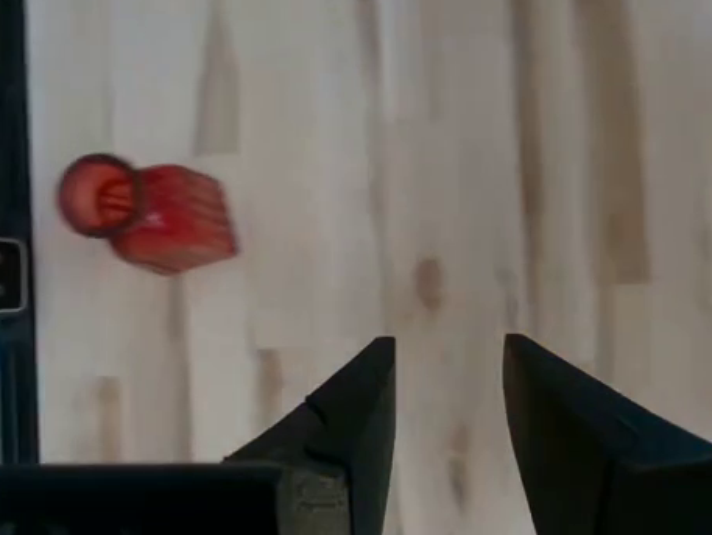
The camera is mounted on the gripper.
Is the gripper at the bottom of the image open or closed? The gripper is open.
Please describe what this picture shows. The picture shows a view past dark gripper fingers toward a light wooden surface, on which a red object with a round rim rests near a dark edge on the left.
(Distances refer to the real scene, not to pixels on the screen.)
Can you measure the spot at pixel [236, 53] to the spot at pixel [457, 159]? 16.1 centimeters
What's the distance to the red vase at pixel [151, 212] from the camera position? 25.4 centimeters
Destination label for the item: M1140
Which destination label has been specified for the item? The specified destination label is M1140.
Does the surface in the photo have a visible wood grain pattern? Yes, it does.
